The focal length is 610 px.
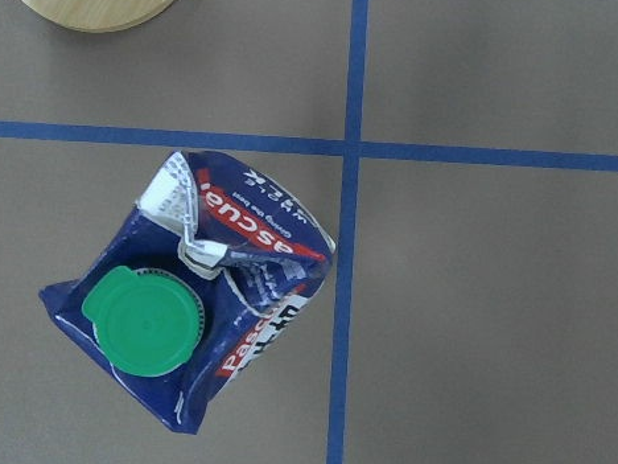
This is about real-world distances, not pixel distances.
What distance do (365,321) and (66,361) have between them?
18.9 cm

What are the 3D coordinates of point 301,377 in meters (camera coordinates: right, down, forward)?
(-0.005, 0.091, 0.389)

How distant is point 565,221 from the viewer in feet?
1.258

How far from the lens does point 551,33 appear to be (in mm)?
379

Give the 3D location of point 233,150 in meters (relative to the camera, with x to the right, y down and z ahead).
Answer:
(-0.048, -0.052, 0.385)

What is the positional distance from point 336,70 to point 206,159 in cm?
17.6

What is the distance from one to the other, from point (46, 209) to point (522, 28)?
32.0 cm

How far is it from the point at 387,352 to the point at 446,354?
0.123ft

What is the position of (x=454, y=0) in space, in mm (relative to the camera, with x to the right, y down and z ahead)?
(92, -145, 380)

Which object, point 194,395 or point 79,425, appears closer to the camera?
point 194,395

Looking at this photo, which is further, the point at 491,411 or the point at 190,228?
the point at 491,411

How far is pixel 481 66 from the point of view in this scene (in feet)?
1.249

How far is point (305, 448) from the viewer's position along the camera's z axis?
1.280 feet

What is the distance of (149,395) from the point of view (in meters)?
0.201

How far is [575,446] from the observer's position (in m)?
0.388

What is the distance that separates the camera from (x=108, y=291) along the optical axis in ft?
0.617

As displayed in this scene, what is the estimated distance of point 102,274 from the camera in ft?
0.629

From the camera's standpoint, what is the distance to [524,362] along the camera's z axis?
387 millimetres

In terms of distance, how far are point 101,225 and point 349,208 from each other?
156mm

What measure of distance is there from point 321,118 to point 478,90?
100mm
